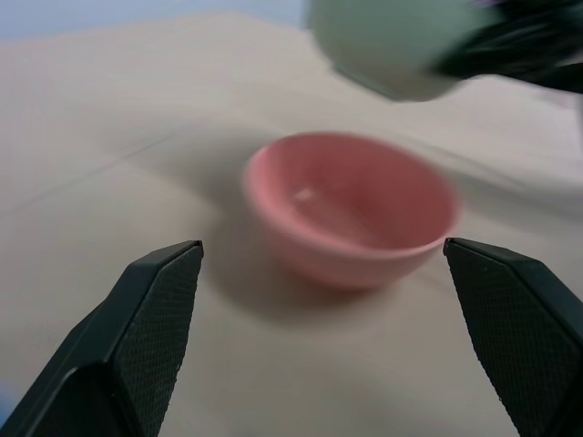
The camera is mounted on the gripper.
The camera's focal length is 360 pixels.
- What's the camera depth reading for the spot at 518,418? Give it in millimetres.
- Roughly 70 millimetres
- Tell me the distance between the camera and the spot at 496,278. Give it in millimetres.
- Roughly 78 millimetres
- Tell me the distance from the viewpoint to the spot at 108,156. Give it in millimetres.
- Roughly 348 millimetres
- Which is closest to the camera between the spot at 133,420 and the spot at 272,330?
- The spot at 133,420
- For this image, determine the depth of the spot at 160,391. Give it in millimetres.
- Roughly 70 millimetres
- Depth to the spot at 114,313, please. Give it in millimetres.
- Roughly 63 millimetres
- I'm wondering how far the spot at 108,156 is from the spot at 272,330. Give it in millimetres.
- Roughly 252 millimetres
